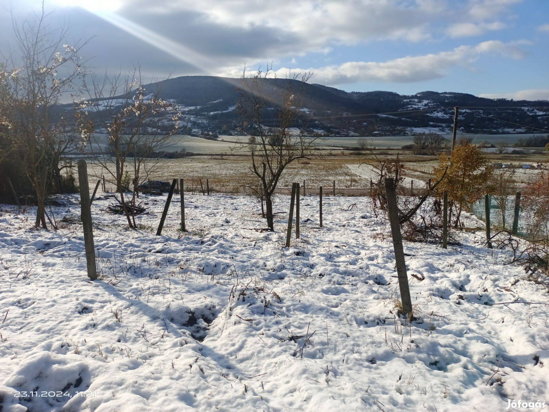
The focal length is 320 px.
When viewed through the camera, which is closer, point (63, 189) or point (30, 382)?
point (30, 382)

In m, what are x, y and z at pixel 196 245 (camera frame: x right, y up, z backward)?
(-2.21, -1.12, -9.05)

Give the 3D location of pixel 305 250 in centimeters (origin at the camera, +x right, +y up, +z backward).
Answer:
(85, -122, -889)

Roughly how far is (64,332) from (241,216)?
38.6ft

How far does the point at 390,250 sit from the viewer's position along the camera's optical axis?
8.86 metres

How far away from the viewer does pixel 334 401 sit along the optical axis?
3.23 m

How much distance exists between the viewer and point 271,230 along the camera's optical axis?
11750 mm

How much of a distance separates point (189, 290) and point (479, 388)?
14.4 feet

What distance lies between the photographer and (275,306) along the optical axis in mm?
5359

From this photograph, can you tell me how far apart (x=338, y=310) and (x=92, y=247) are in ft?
14.8

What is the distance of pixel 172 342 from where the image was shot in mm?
4109

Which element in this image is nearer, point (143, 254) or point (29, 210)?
point (143, 254)

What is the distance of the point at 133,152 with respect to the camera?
39.5ft

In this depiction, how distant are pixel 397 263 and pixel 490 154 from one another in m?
82.8

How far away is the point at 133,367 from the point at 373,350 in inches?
117

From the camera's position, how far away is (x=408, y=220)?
35.6ft

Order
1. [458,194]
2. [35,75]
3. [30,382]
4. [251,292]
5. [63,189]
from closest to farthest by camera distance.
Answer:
1. [30,382]
2. [251,292]
3. [35,75]
4. [458,194]
5. [63,189]

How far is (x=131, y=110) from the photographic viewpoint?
11422 millimetres

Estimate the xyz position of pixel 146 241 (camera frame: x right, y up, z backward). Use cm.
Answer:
(-362, -100, -909)

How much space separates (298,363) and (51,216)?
1414 cm

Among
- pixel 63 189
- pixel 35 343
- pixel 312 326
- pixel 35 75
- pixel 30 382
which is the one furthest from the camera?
pixel 63 189

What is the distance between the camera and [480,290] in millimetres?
6168

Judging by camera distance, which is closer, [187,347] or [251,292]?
[187,347]
